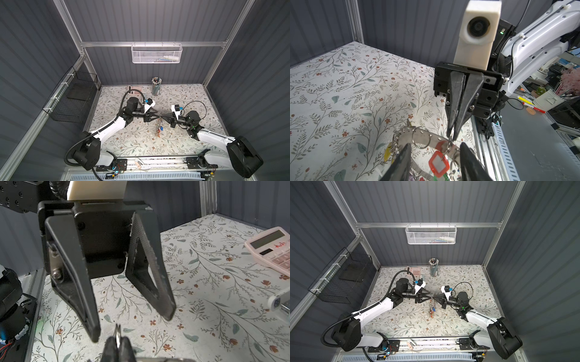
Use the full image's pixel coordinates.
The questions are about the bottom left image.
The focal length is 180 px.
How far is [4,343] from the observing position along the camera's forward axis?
0.41 metres

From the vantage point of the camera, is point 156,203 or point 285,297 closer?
point 285,297

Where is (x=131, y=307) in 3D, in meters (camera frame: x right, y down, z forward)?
(-0.036, 0.077, 0.451)

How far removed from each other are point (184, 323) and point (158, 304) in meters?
0.28

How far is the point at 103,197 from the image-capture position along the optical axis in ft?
0.51

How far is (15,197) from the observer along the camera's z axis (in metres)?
0.20

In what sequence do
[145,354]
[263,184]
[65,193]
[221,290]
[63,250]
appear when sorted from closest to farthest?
[63,250] → [65,193] → [145,354] → [221,290] → [263,184]

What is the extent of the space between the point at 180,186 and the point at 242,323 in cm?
57.0

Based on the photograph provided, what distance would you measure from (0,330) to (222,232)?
0.68 metres

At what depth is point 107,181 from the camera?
0.14 meters

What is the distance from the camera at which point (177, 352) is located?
0.35 metres

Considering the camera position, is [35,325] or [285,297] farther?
[35,325]

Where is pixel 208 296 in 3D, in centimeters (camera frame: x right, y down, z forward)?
(13.5, 4.7, 44.2)

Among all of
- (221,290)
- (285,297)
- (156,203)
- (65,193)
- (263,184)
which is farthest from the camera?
(156,203)

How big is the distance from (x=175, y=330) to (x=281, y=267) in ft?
0.89

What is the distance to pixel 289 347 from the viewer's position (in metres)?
0.34

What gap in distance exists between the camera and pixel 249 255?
53.2 centimetres

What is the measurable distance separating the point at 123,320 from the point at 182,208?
1.877 ft

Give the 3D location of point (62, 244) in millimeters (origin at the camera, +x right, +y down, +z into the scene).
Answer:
(-55, -17, 116)

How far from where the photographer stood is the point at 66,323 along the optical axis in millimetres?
442

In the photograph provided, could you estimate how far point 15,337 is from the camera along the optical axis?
0.41m

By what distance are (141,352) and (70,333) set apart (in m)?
0.17

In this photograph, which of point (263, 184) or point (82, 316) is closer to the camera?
point (82, 316)
